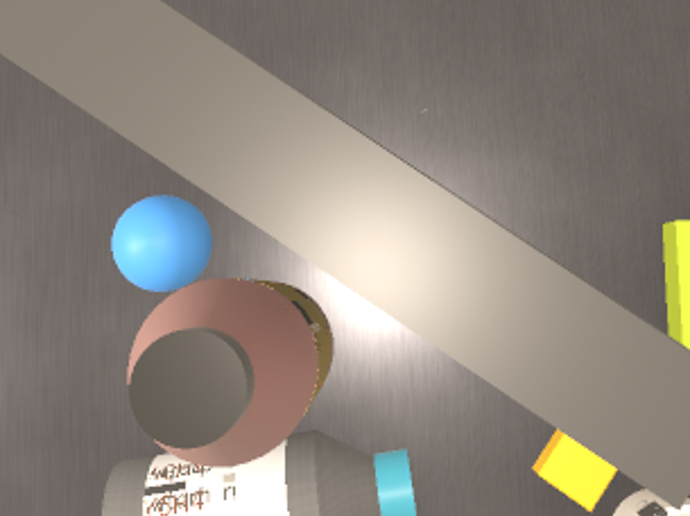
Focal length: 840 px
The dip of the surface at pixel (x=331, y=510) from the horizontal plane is 34 deg.
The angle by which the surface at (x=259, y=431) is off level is 62 deg.
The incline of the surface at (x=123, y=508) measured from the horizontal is 34 deg.
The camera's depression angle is 87 deg.
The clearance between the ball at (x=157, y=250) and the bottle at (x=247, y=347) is 0.012 meters.
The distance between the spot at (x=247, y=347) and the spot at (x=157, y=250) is 0.107 meters.
